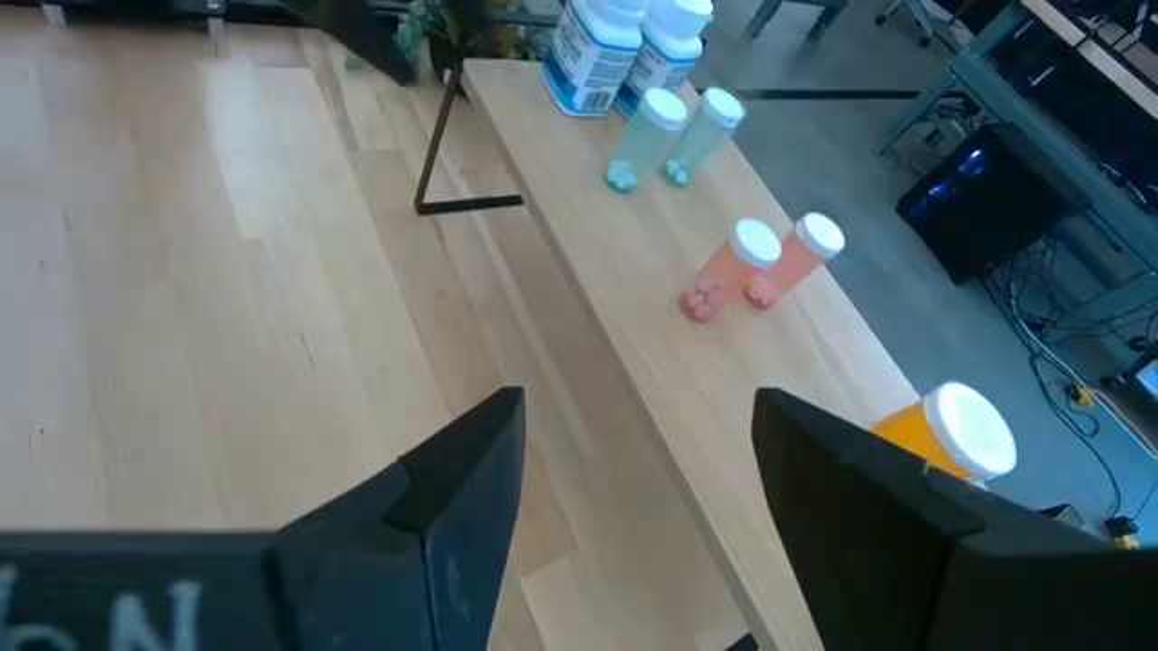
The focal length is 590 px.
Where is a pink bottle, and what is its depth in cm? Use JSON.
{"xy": [746, 254], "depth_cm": 28.3}
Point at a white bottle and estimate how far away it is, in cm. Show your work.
Position in the image: (597, 38)
Endpoints: (555, 36), (630, 66)
Apparent size = sqrt((630 - 555)^2 + (66 - 36)^2) = 81 px
Actual size ≈ 5.2 cm
Depth = focal length * actual size / apparent size = 590 * 5.2 / 81 = 37.9 cm
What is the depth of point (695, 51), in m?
0.374
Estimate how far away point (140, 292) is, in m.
0.366
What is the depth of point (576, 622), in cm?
35.8
